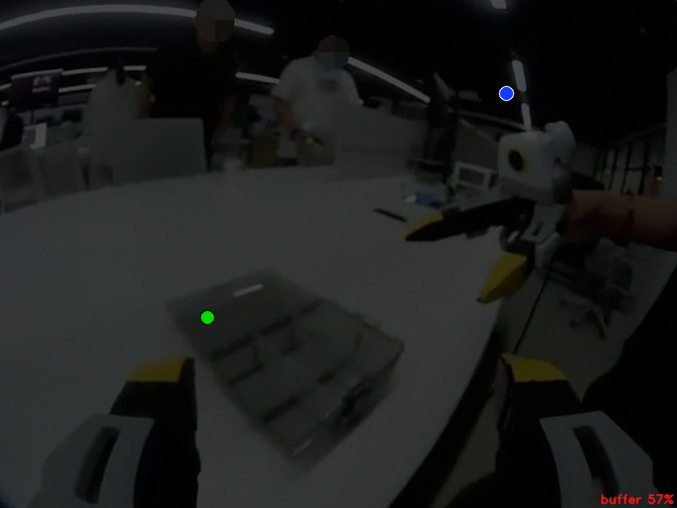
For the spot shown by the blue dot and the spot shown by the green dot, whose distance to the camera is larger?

the spot shown by the blue dot

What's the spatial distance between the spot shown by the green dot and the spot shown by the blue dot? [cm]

approx. 578 centimeters

